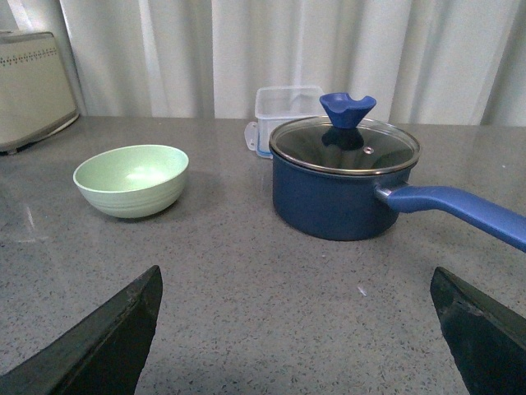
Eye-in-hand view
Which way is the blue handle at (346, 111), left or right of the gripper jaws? Right.
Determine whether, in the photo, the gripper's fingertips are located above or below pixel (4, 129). Below.
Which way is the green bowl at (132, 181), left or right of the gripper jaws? Left.
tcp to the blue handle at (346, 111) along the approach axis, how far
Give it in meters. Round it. 0.26 meters.
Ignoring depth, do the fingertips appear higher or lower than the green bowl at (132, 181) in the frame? Lower.
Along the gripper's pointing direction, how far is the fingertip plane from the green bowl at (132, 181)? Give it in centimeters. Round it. 33 centimeters.
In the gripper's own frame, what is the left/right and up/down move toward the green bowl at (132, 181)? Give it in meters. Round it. Left by 0.19 meters; down by 0.13 meters.
